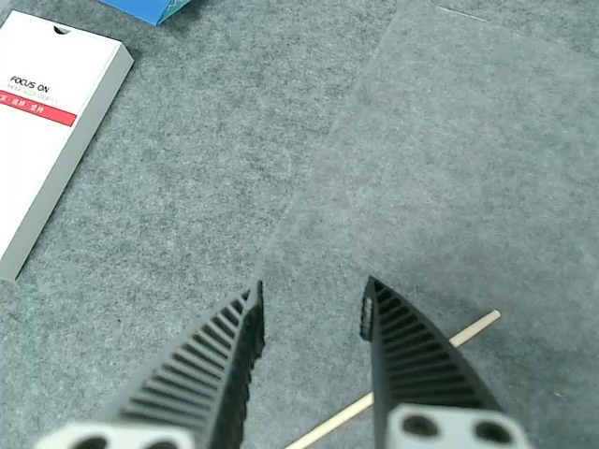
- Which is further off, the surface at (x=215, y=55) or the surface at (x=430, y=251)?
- The surface at (x=215, y=55).
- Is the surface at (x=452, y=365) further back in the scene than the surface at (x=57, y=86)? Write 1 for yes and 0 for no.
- 0
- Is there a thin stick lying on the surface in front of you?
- Yes, a thin stick is lying on the surface.
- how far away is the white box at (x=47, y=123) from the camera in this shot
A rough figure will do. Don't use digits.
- Two hundred ninety-five millimetres.
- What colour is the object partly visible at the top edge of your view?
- Blue.
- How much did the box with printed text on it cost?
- Can't tell from the photo.
